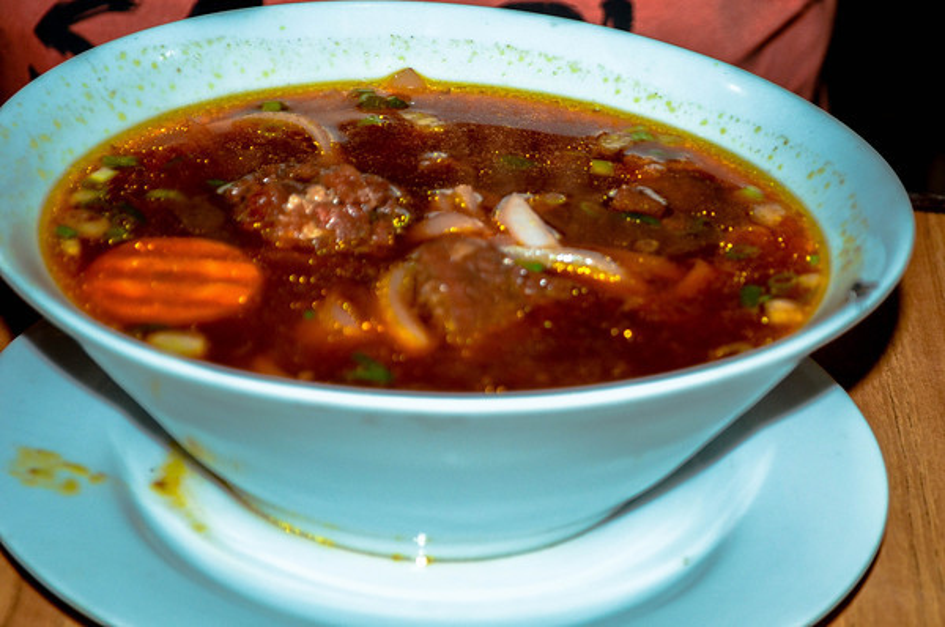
Q1. Find the real distance, not the image one, between the sliced onion at (570, 262) and the beef chunk at (320, 207). Roughly is fine.
A1. Roughly 2 inches in a straight line.

Q2. The spot at (331, 100) from the carrot slice at (170, 281), distance? Roughly is fine.
A2. Around 4 inches.

Q3. I'd like to know how much farther the spot at (657, 87) is than the beef chunk at (320, 207) from where the camera is. Roughly is fine.
A3. About 2 inches.

Q4. Camera distance of the carrot slice at (170, 281)? Roughly is fine.
A4. It's roughly 13 inches from the lens.

